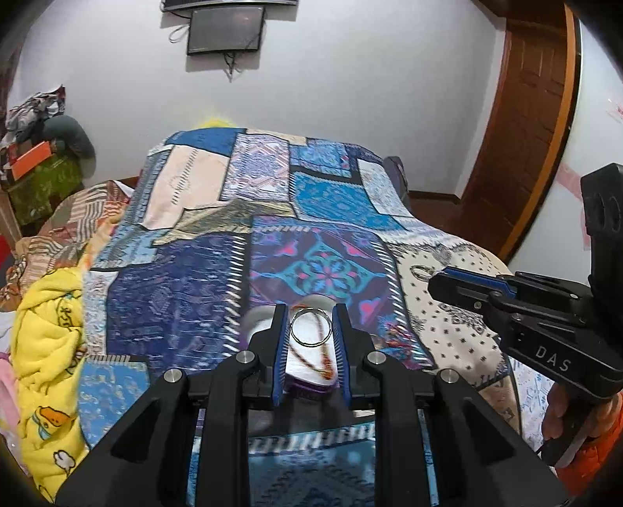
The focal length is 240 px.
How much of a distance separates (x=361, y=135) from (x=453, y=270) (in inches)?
61.33

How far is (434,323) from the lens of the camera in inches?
11.03

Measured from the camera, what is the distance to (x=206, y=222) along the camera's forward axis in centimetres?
40.6

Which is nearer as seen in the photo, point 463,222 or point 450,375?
point 450,375

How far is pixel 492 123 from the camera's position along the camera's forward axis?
4.531 ft

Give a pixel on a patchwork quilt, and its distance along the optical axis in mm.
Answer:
(217, 280), 263 mm

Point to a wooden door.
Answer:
(534, 116)

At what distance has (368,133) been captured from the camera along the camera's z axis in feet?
4.793

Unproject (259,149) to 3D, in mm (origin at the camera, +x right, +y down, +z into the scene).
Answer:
(-157, -312, 665)

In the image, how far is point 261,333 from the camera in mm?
97

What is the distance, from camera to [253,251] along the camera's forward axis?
1.003 ft

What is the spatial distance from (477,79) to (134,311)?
2400 mm

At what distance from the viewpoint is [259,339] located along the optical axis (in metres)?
0.093

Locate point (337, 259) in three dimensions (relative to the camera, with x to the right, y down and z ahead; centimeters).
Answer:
(3.4, 0.8, 31.3)

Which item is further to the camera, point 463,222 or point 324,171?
point 463,222

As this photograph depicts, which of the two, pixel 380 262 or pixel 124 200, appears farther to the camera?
pixel 124 200

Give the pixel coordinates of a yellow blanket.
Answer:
[48,339]

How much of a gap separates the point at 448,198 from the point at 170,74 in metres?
2.451

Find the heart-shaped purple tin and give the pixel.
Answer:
(307, 381)

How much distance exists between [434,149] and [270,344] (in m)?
2.056

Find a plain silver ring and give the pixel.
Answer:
(310,331)

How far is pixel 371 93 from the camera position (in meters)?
1.258
